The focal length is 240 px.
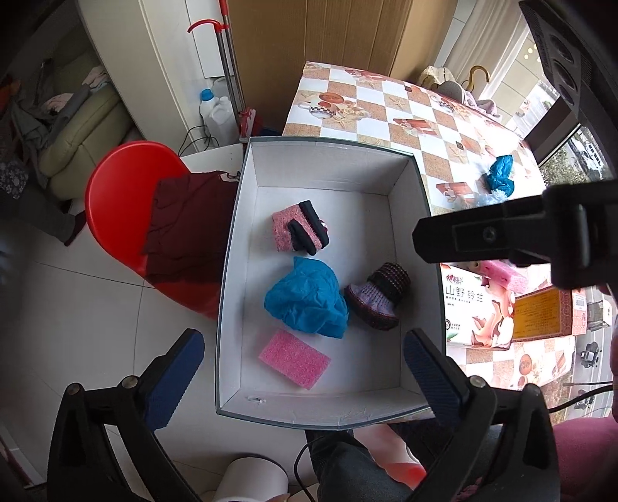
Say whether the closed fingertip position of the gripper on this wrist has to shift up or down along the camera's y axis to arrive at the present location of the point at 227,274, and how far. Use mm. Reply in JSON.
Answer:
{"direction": "up", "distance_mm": 25}

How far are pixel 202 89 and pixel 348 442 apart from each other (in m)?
1.439

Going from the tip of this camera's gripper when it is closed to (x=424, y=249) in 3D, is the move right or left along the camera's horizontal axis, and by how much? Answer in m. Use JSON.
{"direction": "right", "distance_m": 0.051}

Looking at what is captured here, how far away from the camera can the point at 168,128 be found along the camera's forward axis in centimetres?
81.5

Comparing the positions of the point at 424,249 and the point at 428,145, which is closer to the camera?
the point at 424,249

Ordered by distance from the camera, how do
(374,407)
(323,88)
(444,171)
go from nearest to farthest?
(374,407) < (444,171) < (323,88)

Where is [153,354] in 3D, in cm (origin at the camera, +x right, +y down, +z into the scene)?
(-59.5, 36.3, 75.8)

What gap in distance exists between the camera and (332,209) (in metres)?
0.327

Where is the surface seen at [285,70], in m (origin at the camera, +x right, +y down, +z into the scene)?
(-0.066, -0.732, 0.680)

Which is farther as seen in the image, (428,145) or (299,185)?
(428,145)

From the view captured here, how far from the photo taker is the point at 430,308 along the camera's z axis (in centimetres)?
21.4

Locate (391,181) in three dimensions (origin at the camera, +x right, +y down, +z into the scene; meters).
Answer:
(0.125, -0.117, 0.306)

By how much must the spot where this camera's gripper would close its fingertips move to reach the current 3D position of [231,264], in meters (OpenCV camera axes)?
(-0.065, -0.034, 0.080)

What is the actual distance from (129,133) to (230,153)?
35.69 inches

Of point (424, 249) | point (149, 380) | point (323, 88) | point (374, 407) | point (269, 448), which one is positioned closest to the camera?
point (149, 380)

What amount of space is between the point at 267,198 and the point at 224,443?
2.880 feet

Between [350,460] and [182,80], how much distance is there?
129.1 cm

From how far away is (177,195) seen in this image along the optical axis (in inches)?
21.95

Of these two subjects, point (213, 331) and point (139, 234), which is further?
point (213, 331)

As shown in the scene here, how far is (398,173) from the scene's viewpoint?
289 mm

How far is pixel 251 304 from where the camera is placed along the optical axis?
281mm

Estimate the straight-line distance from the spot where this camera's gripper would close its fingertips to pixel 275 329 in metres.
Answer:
0.152

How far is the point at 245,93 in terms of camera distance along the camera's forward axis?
0.855 m

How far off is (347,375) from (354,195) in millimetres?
249

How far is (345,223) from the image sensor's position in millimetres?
322

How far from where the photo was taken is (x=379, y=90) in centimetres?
43.5

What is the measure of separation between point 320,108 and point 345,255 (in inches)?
12.27
